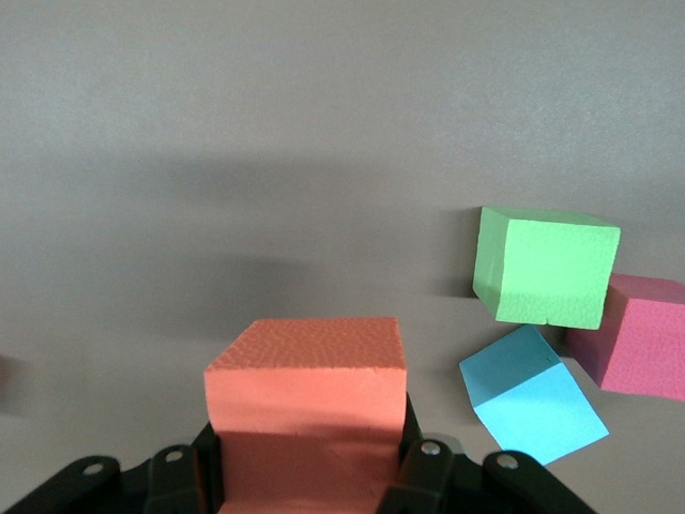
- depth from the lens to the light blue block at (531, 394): 252 mm
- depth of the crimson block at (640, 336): 232 mm
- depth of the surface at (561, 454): 258 mm
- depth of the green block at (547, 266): 229 mm
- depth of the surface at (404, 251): 295 mm
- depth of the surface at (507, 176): 274 mm
